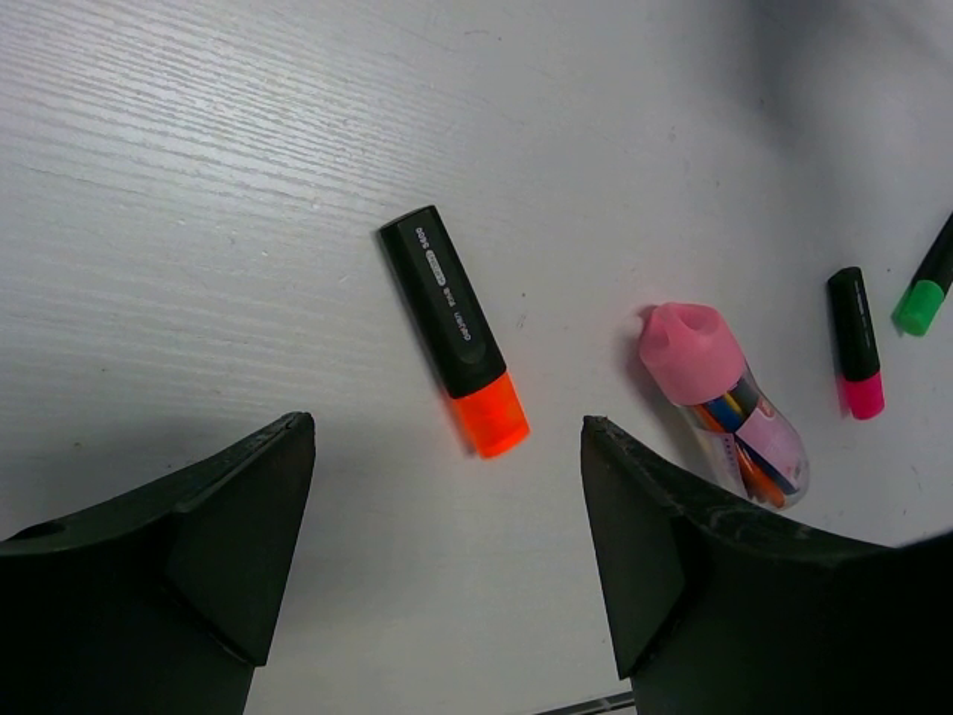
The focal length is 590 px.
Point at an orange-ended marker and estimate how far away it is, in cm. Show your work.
Location: (454, 331)
Opposite edges: (404, 214), (504, 452)
Span in pixels = sqrt((504 - 404)^2 + (452 - 214)^2) = 258 px
True span: about 10.5 cm
Depth = focal length * true span / span in pixels = 590 * 10.5 / 258 = 24.0 cm
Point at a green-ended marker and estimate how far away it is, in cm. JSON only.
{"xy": [926, 291], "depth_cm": 40.9}
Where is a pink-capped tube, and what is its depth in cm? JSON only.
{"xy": [722, 402], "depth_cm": 27.9}
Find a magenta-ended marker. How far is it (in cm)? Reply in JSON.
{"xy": [855, 343], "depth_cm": 37.5}
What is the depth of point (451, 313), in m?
0.226
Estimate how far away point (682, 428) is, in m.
0.324
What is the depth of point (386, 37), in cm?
20.9
